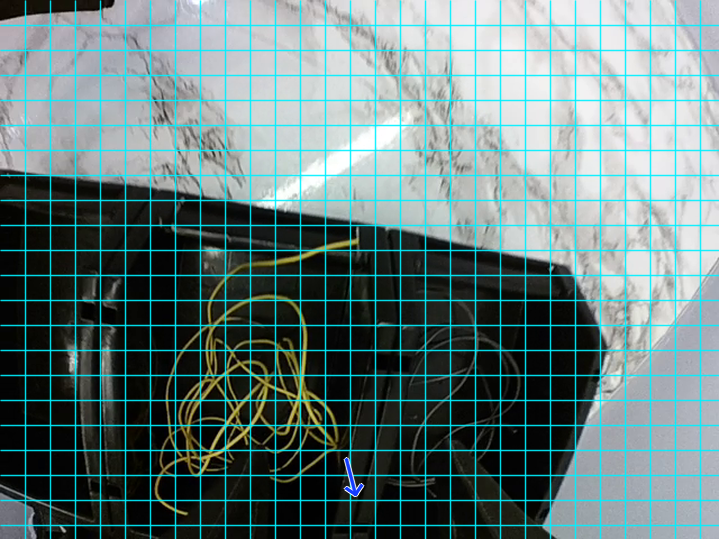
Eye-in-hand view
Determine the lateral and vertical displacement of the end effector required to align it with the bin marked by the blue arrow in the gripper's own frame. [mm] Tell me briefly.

2 millimeters right and 73 millimeters down, then it's aligned.

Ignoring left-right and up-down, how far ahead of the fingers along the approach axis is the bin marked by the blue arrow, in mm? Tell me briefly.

About 32 millimeters, forward only.

